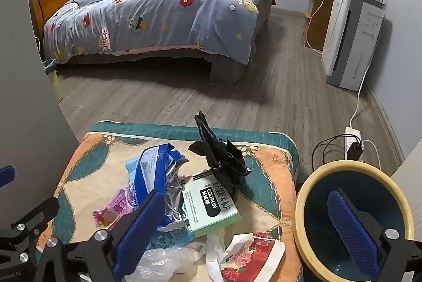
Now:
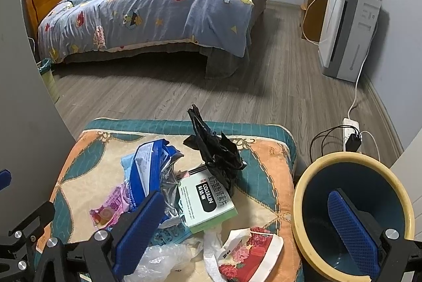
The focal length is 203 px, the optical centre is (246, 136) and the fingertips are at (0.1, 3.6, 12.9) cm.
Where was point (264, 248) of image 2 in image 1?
[266, 253]
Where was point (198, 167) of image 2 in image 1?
[202, 172]
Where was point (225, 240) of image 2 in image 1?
[228, 244]
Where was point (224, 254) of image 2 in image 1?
[227, 258]
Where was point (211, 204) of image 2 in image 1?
[215, 209]
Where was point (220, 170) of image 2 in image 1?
[225, 176]
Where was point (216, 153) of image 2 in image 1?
[222, 159]
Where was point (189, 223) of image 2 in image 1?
[192, 227]
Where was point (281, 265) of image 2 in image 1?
[282, 270]
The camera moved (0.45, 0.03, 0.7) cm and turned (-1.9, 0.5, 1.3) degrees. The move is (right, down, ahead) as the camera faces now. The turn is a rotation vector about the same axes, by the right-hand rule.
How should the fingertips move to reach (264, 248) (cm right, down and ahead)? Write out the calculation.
Same point in image 1: (266, 253)
Lens distortion: too large to triangulate
Estimated depth ≈ 25.0 cm
Right of the camera ≈ 2.5 cm
Down from the camera ≈ 15.5 cm
Offset = (right, down, depth) - fingertips = (2.5, 15.5, 25.0) - (0.1, 3.6, 12.9) = (2.4, 11.9, 12.1) cm
If I closed now, would that point be between the fingertips? no
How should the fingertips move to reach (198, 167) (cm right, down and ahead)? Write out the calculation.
Same point in image 1: (202, 172)
Lens distortion: small
With the camera's turn undone = (202, 172) rotated by (1.9, -0.5, -1.3) degrees = (201, 166)
Parallax in x = 201 - 198 = 3 px, too small to triangulate
Estimated depth ≈ 35.1 cm
Right of the camera ≈ -8.5 cm
Down from the camera ≈ 5.4 cm
Offset = (right, down, depth) - fingertips = (-8.5, 5.4, 35.1) - (0.1, 3.6, 12.9) = (-8.6, 1.8, 22.2) cm
If I closed now, would that point be between the fingertips? no
